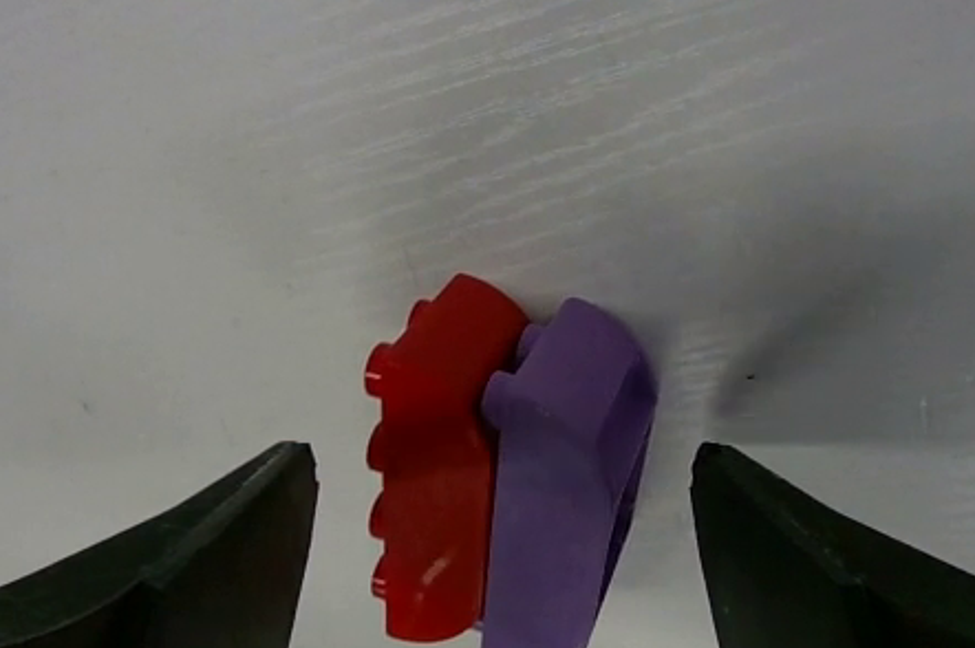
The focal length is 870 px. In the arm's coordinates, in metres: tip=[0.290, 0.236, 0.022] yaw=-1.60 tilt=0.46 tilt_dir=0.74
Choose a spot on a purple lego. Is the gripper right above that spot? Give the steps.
Purple lego: at (574, 413)
Spot straight below the gripper: (499, 463)
Offset right in the picture ≈ 0.014 m
Offset up in the picture ≈ 0.017 m
Picture right, in the arm's axes = (cos(yaw), sin(yaw)) = (cos(-1.60), sin(-1.60)) = (-0.029, -1.000)
Picture up, in the arm's axes = (-sin(yaw), cos(yaw)) = (1.000, -0.029)
Move = offset right * picture right + offset up * picture up = 0.014 * (-0.029, -1.000) + 0.017 * (1.000, -0.029) = (0.017, -0.014) m
Target = tip + move = (0.290, 0.236) + (0.017, -0.014) = (0.307, 0.222) m
Distance to move = sqrt(0.017^2 + (-0.014)^2) = 0.022 m
Lined up (within 0.02 m)? 0.022 >= 0.02, so no
